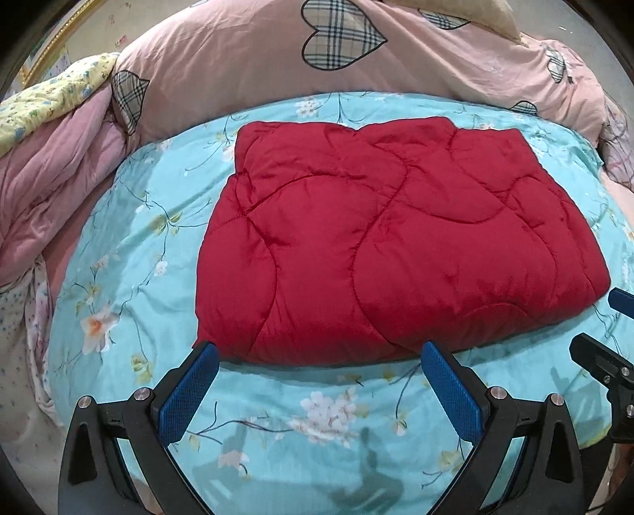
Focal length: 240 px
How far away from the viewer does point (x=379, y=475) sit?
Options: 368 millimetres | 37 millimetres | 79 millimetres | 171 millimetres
171 millimetres
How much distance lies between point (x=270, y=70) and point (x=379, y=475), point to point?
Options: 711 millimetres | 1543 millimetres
711 millimetres
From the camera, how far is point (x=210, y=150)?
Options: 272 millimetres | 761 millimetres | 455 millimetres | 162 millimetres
455 millimetres
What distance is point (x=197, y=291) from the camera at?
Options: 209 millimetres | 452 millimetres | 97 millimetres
209 millimetres
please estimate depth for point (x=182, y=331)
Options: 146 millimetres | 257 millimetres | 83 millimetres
257 millimetres
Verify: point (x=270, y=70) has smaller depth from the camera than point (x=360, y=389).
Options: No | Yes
No
